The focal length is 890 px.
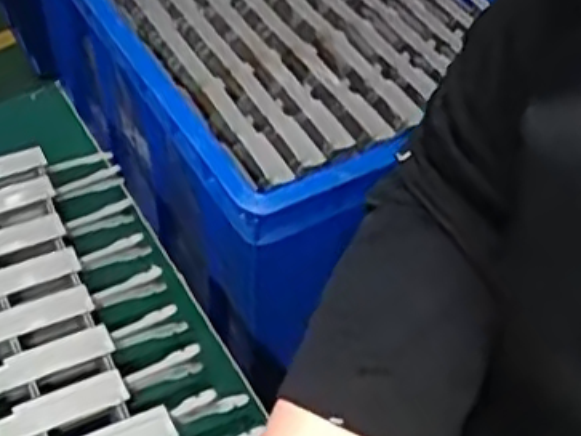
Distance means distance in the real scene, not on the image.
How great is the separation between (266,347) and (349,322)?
1.243 ft

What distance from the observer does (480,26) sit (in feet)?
1.280

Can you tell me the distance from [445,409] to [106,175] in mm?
330

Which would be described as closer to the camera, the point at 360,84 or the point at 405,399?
the point at 405,399

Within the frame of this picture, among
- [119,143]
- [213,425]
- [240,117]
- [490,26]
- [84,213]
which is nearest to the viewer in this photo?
[490,26]

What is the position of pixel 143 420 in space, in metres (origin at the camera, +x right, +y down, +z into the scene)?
(-0.081, 0.111, 0.490)

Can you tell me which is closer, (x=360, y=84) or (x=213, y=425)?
(x=213, y=425)

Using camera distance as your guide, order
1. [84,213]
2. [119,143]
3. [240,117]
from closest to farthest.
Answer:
[84,213]
[240,117]
[119,143]

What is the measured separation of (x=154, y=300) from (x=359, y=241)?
8.09 inches

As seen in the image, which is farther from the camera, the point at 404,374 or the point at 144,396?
the point at 144,396

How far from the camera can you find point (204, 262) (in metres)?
0.849

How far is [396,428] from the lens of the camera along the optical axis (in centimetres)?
39.8

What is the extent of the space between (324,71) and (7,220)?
1.248ft

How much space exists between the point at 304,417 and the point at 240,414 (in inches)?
6.17

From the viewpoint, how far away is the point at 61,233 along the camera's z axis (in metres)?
0.581

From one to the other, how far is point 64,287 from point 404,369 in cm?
24.3

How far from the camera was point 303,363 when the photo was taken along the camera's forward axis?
0.423 meters

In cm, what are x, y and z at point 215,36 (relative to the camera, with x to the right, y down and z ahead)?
(-7.5, -18.3, 88.9)

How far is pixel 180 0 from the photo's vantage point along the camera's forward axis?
3.058 feet

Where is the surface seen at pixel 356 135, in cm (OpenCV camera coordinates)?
(5.8, -7.4, 80.9)

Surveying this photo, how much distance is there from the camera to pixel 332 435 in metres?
0.391

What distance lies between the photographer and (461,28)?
2.980 feet

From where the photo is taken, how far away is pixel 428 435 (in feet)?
1.303
